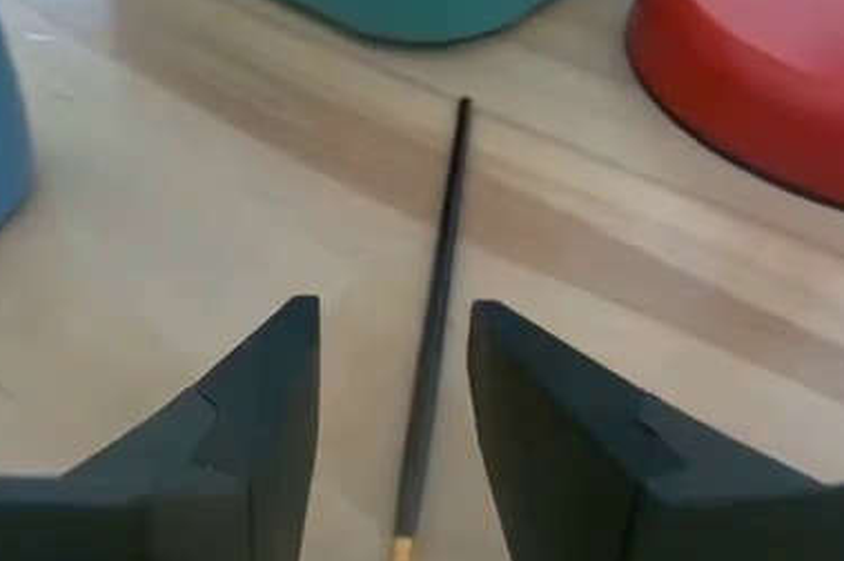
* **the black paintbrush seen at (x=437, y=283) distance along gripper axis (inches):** 2.4
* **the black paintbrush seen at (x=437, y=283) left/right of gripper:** right
